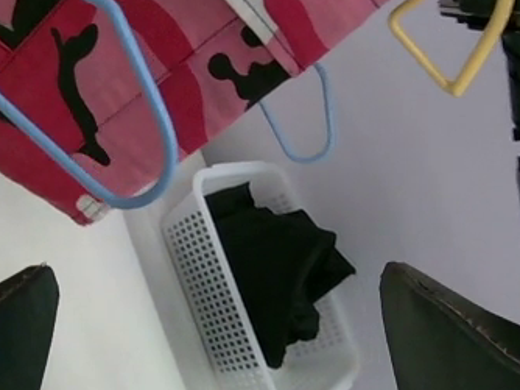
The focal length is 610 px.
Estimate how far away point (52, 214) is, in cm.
70.1
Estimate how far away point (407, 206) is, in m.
0.88
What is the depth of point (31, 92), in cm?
34.0
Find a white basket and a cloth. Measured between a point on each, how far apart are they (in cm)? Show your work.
White basket: at (319, 370), depth: about 91.7 cm
Cloth: at (285, 261), depth: about 75.1 cm
Difference across the image: about 19.6 cm
Depth difference = 91.7 - 75.1 = 16.6 cm
Straight-line distance = sqrt(difference across the image^2 + depth difference^2) = sqrt(19.6^2 + 16.6^2) = 25.7 cm
